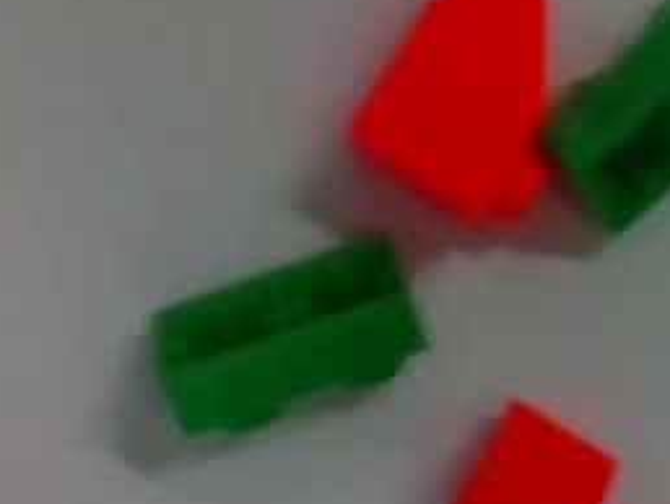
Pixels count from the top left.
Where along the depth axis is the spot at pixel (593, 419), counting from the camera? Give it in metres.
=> 0.20 metres.
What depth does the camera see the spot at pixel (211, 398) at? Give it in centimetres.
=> 19 centimetres.
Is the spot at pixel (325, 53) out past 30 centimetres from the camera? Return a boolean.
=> False
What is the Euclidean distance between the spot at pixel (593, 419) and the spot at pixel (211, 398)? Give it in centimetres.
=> 5 centimetres.
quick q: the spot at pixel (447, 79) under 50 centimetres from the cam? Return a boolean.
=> True
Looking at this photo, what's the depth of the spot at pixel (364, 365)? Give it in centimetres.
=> 19 centimetres.
